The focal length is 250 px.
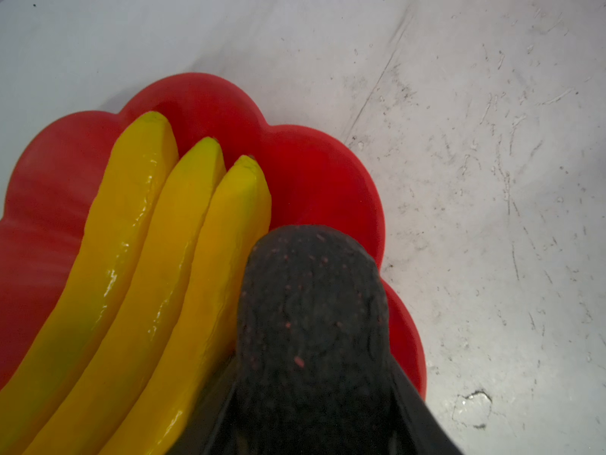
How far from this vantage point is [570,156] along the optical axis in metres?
0.148

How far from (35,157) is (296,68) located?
0.549 ft

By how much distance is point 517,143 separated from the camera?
0.154m

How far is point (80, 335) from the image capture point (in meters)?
0.136

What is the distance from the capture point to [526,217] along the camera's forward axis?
150 mm

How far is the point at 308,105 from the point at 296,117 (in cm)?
1.2

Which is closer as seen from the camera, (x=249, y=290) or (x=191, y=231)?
(x=249, y=290)

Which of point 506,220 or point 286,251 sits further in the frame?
point 506,220

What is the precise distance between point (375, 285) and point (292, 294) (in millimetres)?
24

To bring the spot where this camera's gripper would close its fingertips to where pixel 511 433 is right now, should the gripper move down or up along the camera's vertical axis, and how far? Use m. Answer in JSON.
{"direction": "down", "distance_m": 0.061}

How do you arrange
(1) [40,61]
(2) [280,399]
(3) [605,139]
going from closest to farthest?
(2) [280,399] → (3) [605,139] → (1) [40,61]

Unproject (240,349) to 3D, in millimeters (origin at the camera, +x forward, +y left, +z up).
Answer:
(71, 17, -31)

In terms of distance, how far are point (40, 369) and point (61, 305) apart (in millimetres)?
29

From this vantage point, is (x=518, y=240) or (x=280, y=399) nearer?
(x=280, y=399)

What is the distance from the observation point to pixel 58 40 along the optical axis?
0.742 feet

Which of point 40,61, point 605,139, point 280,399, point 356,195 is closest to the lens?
point 280,399

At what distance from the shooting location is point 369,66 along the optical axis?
0.176m

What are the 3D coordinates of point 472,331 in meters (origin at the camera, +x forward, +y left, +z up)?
(0.150, -0.103, -0.059)

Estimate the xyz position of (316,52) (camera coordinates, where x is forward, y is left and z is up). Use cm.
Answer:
(18.4, -1.0, 11.9)

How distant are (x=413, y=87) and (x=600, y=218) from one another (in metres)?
0.135

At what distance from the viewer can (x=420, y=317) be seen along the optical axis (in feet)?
0.513

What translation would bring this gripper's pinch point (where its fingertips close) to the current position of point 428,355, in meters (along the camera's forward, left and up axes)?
(0.059, -0.074, -0.023)

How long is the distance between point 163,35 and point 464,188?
25.1 cm

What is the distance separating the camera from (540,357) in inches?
5.62

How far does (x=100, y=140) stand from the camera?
15.5cm

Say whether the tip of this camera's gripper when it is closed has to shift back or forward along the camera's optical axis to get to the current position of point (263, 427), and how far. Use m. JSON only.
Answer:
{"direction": "back", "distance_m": 0.031}

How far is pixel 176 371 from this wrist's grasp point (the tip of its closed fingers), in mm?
59
